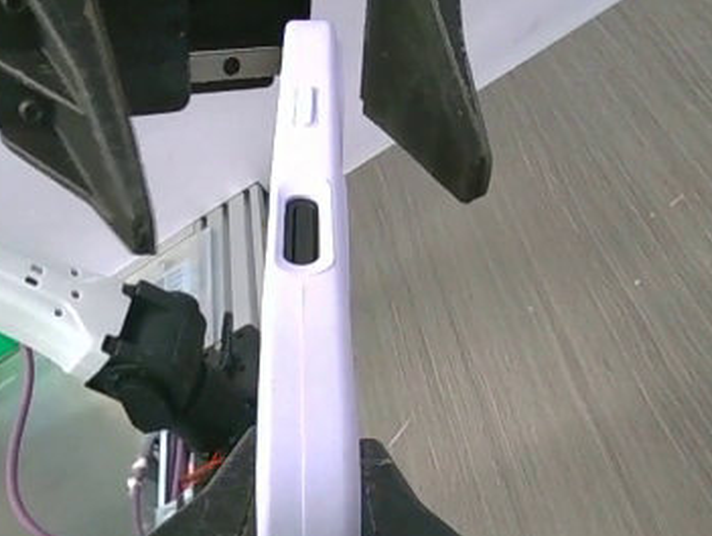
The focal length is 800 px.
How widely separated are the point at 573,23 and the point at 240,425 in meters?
0.472

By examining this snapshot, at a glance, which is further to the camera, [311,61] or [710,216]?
[710,216]

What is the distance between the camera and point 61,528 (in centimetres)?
69.8

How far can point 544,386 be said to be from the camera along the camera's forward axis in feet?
1.670

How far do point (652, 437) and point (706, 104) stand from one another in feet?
0.863

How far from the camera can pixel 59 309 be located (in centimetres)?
52.2

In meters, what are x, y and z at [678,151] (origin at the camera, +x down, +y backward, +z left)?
(-0.080, -0.570, -0.224)

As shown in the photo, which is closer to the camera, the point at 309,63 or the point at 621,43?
the point at 309,63

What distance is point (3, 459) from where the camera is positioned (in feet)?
2.699

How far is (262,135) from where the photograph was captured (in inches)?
33.25

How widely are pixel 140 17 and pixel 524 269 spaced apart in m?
0.397

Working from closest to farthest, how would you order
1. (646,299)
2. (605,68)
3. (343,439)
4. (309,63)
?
(343,439) → (309,63) → (646,299) → (605,68)

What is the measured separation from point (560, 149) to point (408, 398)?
234mm

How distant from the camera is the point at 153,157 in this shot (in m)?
0.844

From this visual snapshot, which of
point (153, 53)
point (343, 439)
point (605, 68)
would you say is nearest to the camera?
point (343, 439)

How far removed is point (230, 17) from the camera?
26.5 cm

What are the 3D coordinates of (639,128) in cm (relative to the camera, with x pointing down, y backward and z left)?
(-10.1, -60.6, -20.9)

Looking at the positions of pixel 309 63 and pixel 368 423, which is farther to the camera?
pixel 368 423

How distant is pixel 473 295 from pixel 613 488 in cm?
19.4

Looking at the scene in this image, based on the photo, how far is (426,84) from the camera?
0.770 ft

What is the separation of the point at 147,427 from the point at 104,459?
7.24 inches

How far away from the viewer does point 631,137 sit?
60.4 centimetres

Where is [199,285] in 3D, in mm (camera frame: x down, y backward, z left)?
(19, -815, 161)
